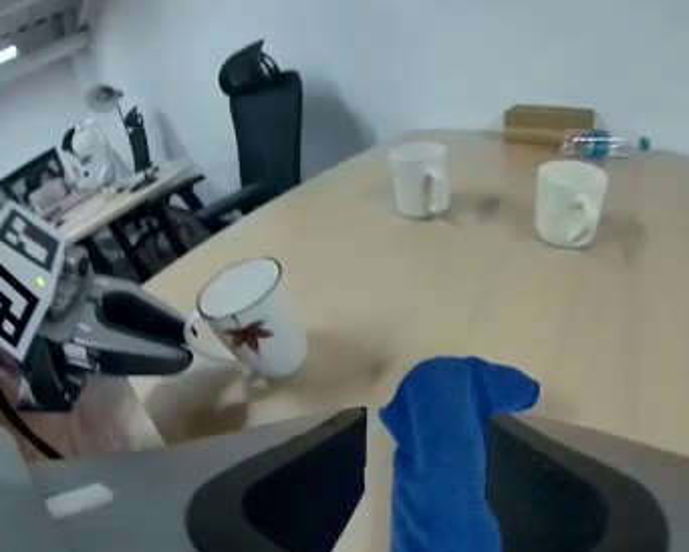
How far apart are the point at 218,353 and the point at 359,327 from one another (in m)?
0.161

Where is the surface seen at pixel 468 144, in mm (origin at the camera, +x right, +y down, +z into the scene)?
(310, -353, 711)

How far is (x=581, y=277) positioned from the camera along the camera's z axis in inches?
10.35

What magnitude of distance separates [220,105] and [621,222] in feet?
6.214

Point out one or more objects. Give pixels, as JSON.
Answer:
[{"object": "cloth", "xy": [448, 502]}]

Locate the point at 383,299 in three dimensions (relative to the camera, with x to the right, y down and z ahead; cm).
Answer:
(4.3, 2.6, 33.7)

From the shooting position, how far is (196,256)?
56.4 cm

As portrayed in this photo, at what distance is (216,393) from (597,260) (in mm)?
441

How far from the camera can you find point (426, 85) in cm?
83.7

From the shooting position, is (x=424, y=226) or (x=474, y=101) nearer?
(x=424, y=226)

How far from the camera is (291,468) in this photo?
69mm

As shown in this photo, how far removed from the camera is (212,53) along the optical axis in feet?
4.619

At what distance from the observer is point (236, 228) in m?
0.608

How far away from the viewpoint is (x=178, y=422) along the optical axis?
287 mm

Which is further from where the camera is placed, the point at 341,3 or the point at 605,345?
the point at 341,3

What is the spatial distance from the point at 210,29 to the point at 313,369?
181.0 cm

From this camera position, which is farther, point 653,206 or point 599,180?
point 653,206

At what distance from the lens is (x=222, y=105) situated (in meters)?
1.581
